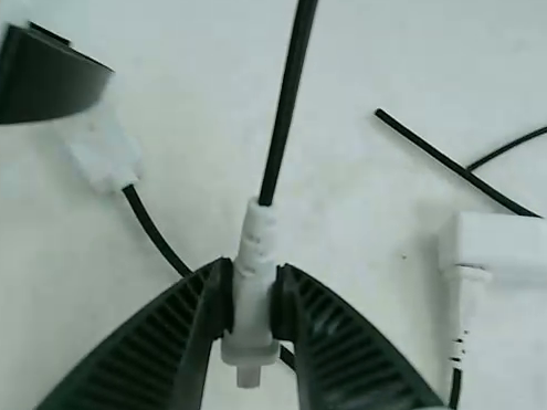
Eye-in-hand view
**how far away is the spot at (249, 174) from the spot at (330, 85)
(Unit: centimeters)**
6.9

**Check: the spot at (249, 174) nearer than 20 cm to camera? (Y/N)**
N

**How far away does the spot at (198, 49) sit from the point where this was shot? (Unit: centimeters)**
28.4

